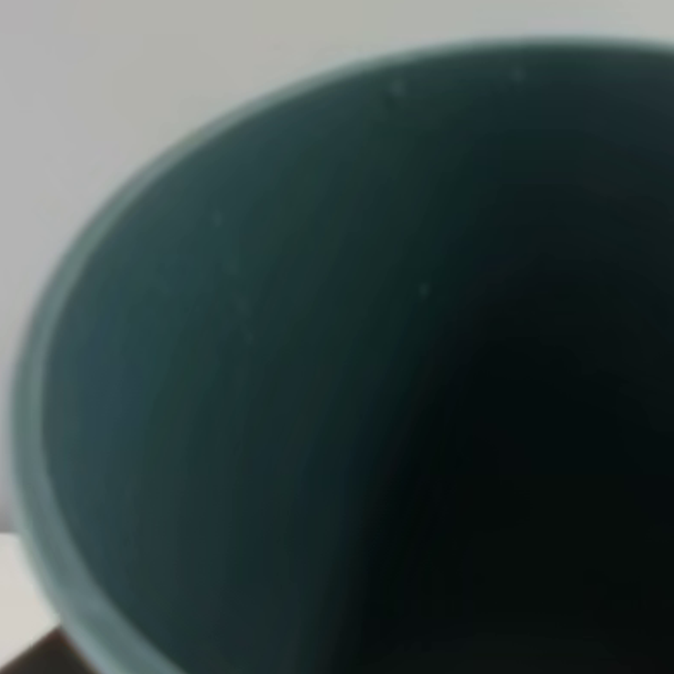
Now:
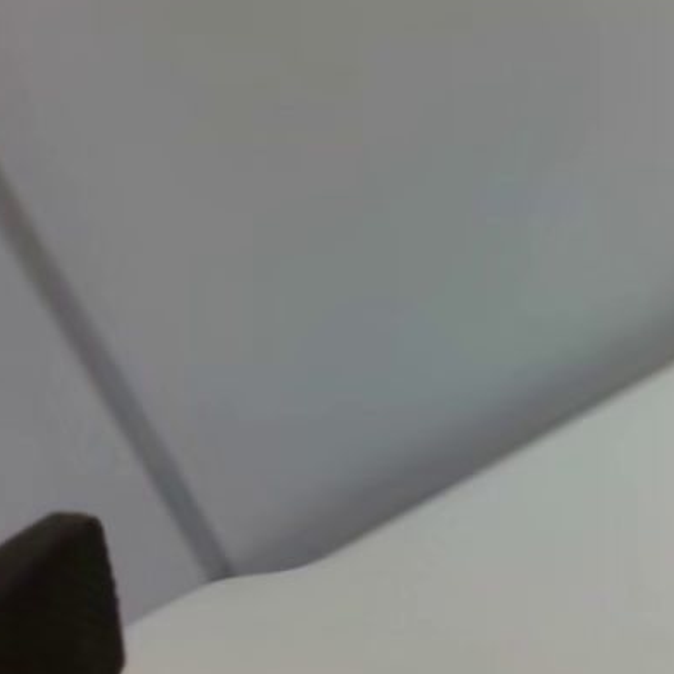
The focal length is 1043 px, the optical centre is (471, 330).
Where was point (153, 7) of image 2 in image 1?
out of view
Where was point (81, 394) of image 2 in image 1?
out of view
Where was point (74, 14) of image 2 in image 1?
out of view
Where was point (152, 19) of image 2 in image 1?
out of view
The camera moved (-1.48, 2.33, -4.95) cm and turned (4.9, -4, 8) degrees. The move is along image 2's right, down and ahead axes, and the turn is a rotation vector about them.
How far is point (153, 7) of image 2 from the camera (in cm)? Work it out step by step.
Match in image 1: out of view, so can't triangulate
Depth by eye: about 38.2 cm
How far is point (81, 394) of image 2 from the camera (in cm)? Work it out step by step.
Match in image 1: out of view, so can't triangulate
Depth by eye: about 42.8 cm
